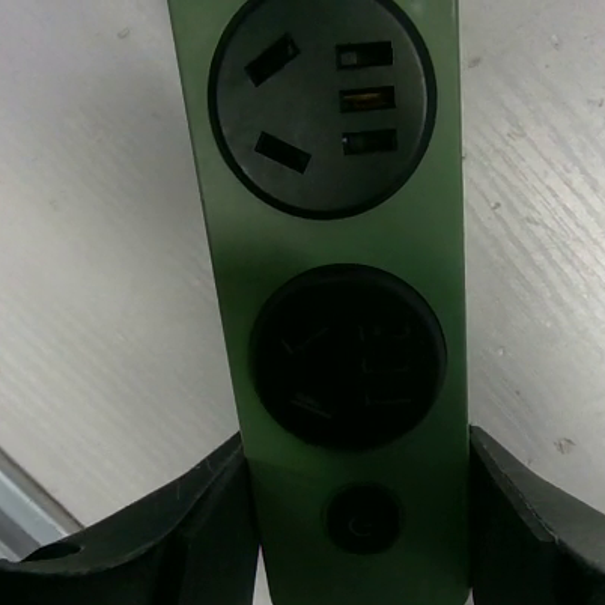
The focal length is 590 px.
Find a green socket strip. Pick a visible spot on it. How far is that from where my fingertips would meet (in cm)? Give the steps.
Where the fingertips would meet: at (363, 442), depth: about 14.9 cm
Green socket strip: at (324, 101), depth: about 9.6 cm
Forward = object depth - fingertip depth = 9.6 - 14.9 = -5.3 cm
Right of the fingertips: about -0.6 cm
Down from the fingertips: about -6.2 cm
Distance = sqrt(forward^2 + right^2 + down^2) = sqrt((-5.3)^2 + (-0.6)^2 + (-6.2)^2) = 8.2 cm
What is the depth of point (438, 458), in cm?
12.4
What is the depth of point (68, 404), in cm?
16.0
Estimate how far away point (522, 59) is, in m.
0.13
